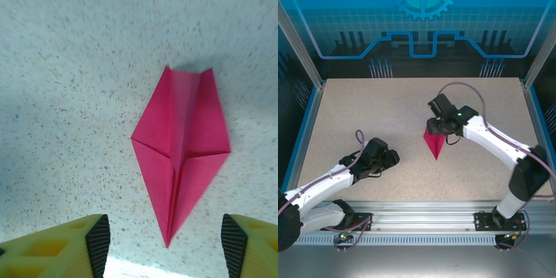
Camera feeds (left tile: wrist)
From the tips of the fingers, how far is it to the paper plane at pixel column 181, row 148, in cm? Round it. 16 cm
